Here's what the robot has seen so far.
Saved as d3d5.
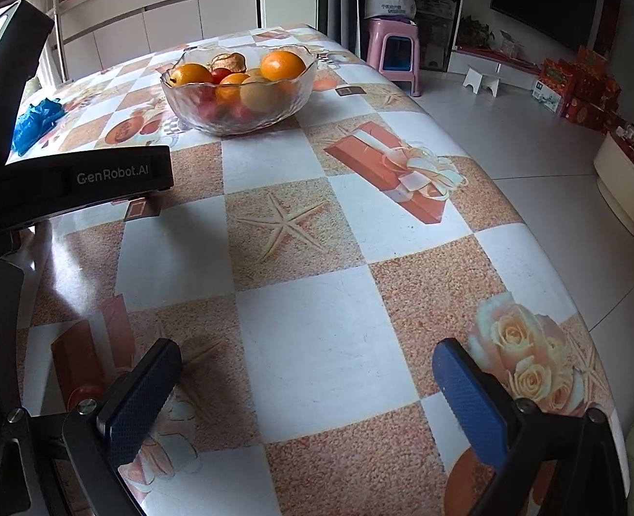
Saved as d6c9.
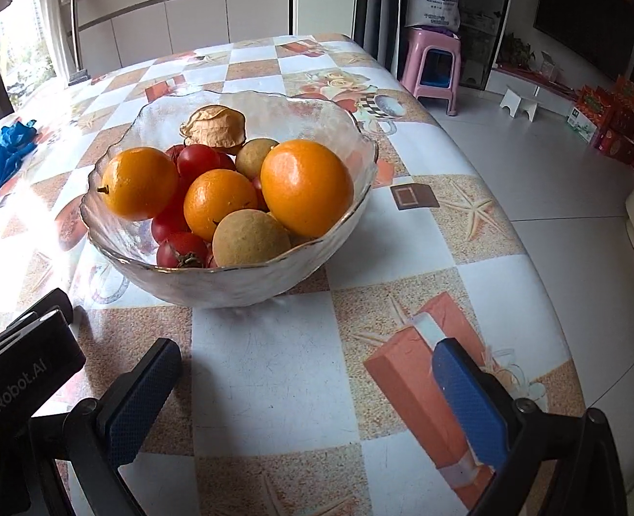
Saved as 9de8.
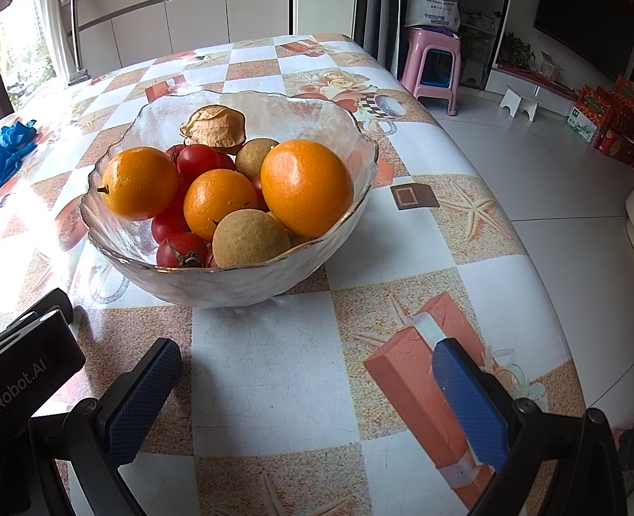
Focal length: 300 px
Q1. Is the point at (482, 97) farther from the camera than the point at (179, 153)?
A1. yep

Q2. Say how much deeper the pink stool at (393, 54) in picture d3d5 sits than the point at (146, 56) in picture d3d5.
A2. 37.4 in

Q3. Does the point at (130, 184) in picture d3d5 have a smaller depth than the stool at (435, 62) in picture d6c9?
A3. yep

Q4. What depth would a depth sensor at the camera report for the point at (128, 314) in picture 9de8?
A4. 4.6 in

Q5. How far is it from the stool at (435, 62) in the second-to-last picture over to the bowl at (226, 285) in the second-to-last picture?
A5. 64.9 in

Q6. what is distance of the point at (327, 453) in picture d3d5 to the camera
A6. 3.6 in

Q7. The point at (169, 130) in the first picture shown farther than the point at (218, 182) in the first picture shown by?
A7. 1.7 in

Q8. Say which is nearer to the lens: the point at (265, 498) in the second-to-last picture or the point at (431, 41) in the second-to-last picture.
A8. the point at (265, 498) in the second-to-last picture

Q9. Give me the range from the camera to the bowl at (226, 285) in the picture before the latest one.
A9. 3.4 in

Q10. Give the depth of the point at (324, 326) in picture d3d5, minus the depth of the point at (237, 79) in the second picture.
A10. -6.1 in

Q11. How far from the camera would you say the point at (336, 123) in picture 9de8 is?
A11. 5.3 in

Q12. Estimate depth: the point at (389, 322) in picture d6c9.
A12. 4.8 in

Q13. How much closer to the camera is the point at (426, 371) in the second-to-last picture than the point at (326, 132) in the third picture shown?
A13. 1.2 in

